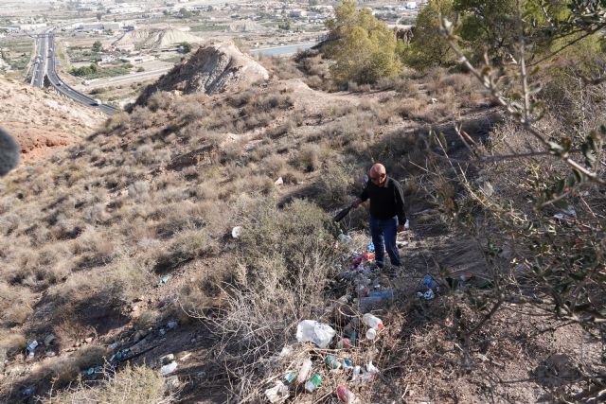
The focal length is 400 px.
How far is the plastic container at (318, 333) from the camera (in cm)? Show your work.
Edge pixels: (296, 327), (333, 338)
True span: about 34.9 cm
Span in the image = sqrt((333 - 296)^2 + (338 - 327)^2) = 39 px
Depth = focal length * true span / span in the image = 400 * 34.9 / 39 = 357.9 cm
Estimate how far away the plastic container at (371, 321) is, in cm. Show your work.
Edge pixels: (362, 316), (383, 326)
True span: about 21.7 cm
Span in the image = sqrt((383 - 362)^2 + (326 - 316)^2) = 23 px
Depth = focal length * true span / span in the image = 400 * 21.7 / 23 = 377.4 cm
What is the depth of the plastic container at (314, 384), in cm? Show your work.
Edge pixels: (305, 390), (321, 375)
True span: about 18.2 cm
Span in the image = sqrt((321 - 305)^2 + (390 - 375)^2) = 22 px
Depth = focal length * true span / span in the image = 400 * 18.2 / 22 = 330.9 cm
